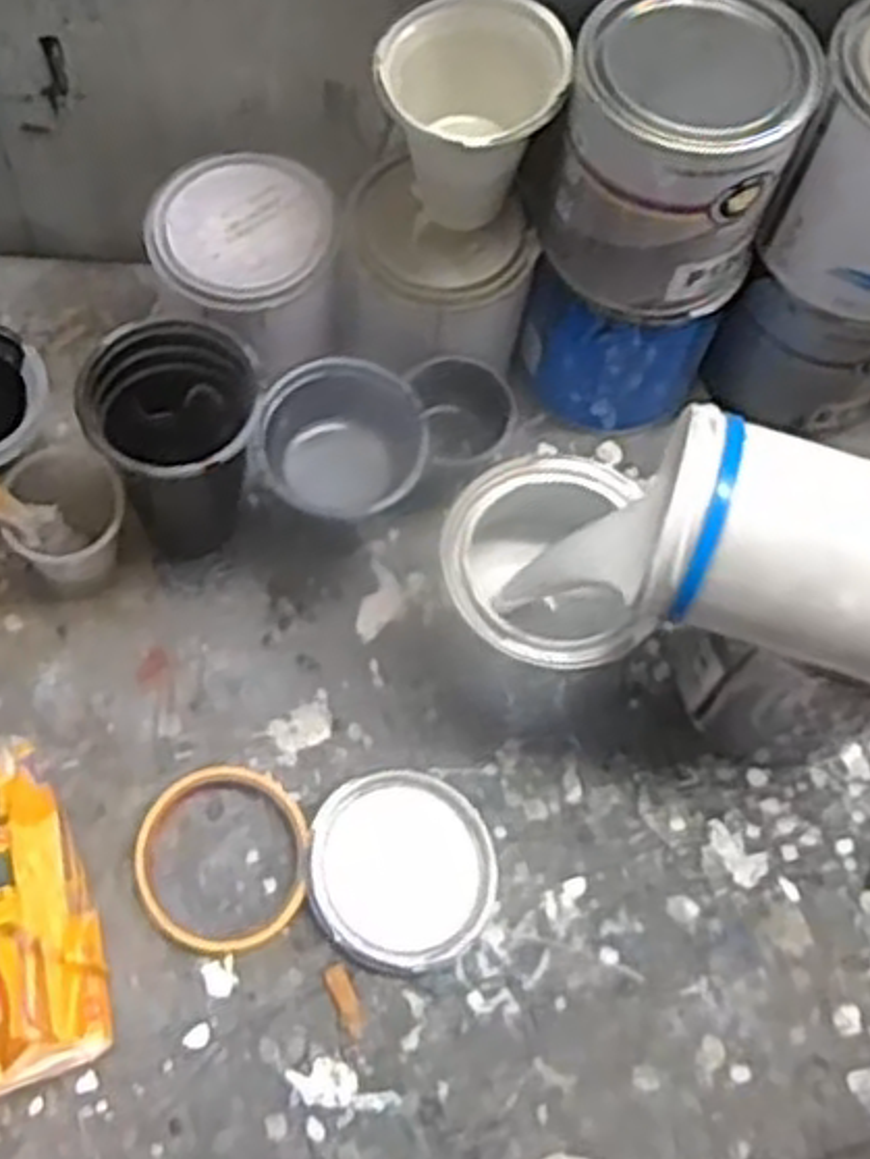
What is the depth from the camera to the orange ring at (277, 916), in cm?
66.7
